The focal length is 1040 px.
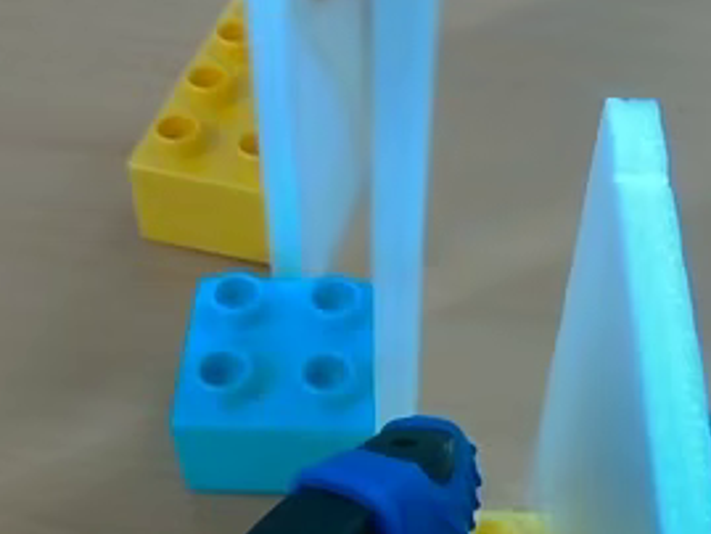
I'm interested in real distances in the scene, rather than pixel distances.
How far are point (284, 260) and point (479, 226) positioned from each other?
53 millimetres

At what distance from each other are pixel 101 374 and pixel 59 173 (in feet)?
0.174

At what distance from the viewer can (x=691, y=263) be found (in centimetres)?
20.7

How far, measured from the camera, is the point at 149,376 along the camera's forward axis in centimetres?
18.5

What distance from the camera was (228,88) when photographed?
210mm

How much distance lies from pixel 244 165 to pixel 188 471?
0.061 metres

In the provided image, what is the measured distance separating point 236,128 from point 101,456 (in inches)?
2.67

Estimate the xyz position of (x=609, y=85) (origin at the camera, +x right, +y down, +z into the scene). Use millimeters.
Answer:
(60, -42, 246)

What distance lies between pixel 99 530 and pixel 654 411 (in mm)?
96

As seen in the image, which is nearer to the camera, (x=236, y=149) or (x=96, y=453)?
(x=96, y=453)

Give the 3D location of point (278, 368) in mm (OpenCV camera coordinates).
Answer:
(-11, 16, 160)

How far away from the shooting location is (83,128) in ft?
0.754

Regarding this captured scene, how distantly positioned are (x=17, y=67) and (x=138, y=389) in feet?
0.309

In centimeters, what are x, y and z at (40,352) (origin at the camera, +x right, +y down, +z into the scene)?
(-5.4, 1.6, 18.9)

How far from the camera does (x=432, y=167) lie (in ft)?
0.736

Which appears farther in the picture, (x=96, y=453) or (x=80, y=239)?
(x=80, y=239)

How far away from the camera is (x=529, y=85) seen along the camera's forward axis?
0.804ft

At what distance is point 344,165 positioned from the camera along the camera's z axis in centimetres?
19.4

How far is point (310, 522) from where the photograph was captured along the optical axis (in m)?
0.116

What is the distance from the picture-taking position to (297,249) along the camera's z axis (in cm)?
17.4
